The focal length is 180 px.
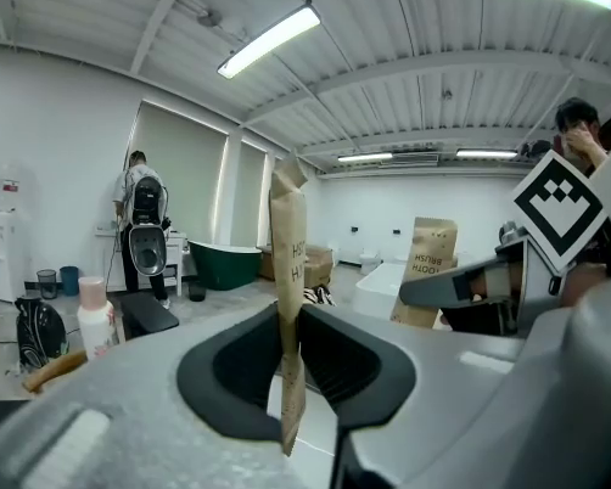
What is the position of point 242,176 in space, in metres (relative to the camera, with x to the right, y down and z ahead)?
(-1.212, -1.296, 3.263)

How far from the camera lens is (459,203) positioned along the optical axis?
134.46 inches

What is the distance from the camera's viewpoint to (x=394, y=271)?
2193 mm

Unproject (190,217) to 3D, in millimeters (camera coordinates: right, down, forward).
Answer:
(-1813, -394, 2562)

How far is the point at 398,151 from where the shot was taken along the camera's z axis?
3.608 metres

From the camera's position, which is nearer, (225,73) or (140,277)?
(225,73)

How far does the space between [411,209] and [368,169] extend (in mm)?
1477

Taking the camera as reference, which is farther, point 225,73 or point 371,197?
point 371,197

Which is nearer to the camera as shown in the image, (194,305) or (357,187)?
(194,305)

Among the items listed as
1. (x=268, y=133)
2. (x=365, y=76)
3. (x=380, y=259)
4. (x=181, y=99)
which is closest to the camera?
(x=365, y=76)

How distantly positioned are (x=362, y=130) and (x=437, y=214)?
8.291 feet

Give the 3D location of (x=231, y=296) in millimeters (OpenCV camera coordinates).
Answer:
(-983, 724, 2379)

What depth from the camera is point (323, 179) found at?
5243mm

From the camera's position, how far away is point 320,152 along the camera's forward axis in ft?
12.700

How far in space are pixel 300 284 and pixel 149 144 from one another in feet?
9.996

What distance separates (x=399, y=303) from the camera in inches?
7.18

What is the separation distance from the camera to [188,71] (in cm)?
145.9

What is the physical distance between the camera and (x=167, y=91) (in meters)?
1.672

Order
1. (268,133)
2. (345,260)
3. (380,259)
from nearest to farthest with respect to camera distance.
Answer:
1. (268,133)
2. (380,259)
3. (345,260)

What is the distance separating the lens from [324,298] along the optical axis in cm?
138.6

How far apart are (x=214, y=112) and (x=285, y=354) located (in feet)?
11.704

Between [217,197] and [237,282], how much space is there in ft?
4.953

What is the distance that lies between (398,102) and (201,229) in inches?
145.03
